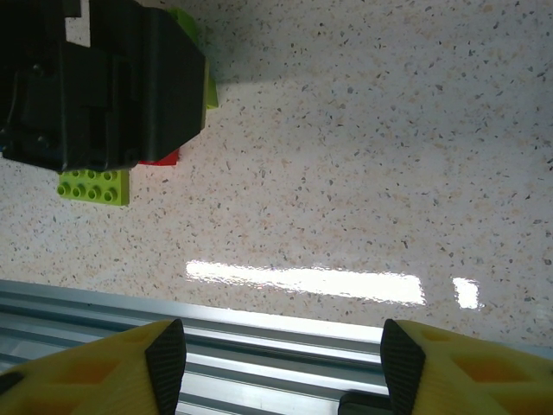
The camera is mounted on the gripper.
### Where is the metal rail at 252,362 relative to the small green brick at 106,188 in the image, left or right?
right

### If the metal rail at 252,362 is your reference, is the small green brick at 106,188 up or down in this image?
up

